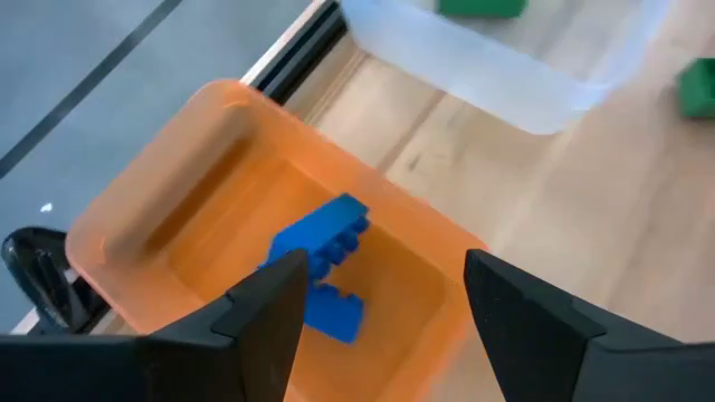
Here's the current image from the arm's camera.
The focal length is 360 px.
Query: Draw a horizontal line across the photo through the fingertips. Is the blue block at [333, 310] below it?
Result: yes
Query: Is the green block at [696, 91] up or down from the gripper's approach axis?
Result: up
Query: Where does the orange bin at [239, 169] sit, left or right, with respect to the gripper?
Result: left
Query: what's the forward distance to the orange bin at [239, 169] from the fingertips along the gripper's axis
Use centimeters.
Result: 15 cm
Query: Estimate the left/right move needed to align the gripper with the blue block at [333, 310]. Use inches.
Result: 1 in left
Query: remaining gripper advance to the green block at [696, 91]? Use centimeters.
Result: 14 cm
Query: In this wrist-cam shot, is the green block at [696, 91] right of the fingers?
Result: yes
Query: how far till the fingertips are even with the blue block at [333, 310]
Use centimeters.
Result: 6 cm
